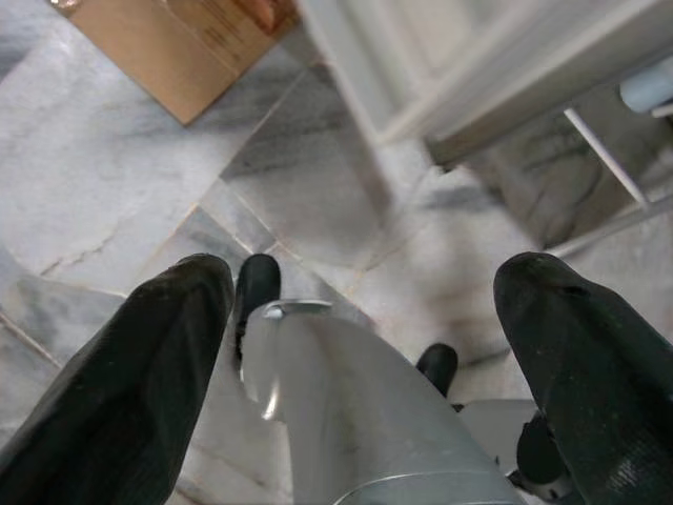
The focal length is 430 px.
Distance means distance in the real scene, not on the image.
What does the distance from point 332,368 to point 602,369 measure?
15.7 centimetres

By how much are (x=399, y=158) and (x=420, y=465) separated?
605 millimetres

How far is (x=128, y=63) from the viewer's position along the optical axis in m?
0.63

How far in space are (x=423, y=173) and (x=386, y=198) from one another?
7.8 centimetres

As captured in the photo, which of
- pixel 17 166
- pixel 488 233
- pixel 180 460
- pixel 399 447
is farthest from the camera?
pixel 488 233

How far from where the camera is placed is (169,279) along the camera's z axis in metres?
0.08

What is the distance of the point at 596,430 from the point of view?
0.07 metres

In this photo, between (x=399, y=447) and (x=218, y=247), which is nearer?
(x=399, y=447)

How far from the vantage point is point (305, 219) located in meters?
0.68

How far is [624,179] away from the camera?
1.990 feet

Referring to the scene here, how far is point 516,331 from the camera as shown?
0.09m

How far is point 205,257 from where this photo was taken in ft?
0.32

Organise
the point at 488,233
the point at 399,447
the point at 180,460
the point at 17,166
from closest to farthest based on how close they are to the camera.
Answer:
1. the point at 180,460
2. the point at 399,447
3. the point at 17,166
4. the point at 488,233

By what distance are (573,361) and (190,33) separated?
722mm

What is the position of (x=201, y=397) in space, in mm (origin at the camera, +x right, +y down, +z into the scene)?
(-27, 29, 85)

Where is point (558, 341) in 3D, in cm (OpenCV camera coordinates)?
(3.9, 1.6, 7.5)

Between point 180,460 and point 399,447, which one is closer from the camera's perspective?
point 180,460

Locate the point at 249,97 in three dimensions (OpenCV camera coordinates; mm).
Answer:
(-137, -244, 661)

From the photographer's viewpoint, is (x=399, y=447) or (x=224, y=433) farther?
(x=224, y=433)

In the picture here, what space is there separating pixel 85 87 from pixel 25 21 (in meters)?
0.12

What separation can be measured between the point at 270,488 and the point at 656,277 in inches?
32.38

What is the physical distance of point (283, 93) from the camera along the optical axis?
26.41 inches

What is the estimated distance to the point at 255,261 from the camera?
0.65 metres
